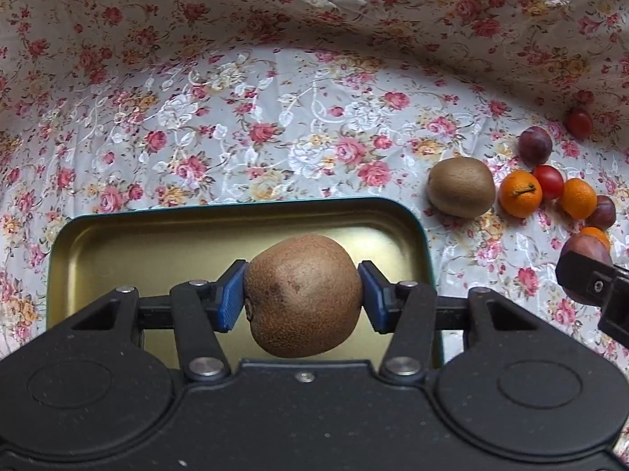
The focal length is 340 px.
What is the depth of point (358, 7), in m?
0.299
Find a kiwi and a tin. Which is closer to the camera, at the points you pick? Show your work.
Kiwi: at (303, 297), depth ≈ 11.6 cm
Tin: at (133, 238), depth ≈ 26.5 cm
Depths: 11.6 < 26.5
Answer: kiwi
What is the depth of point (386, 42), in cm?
35.7
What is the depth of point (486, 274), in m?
0.249
